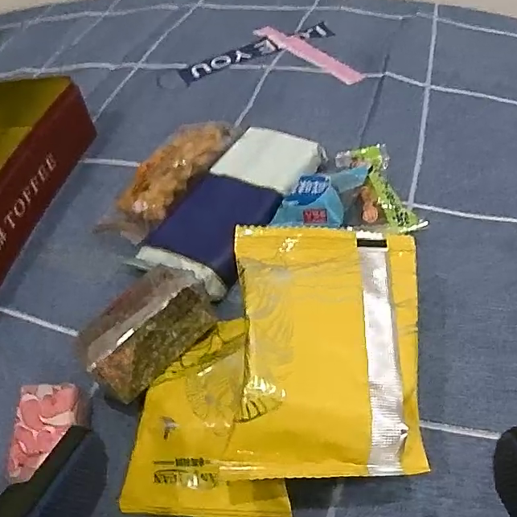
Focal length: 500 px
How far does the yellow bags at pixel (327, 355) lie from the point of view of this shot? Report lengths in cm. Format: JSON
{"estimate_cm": 16.9}

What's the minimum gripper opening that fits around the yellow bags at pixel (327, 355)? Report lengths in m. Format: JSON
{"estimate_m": 0.062}

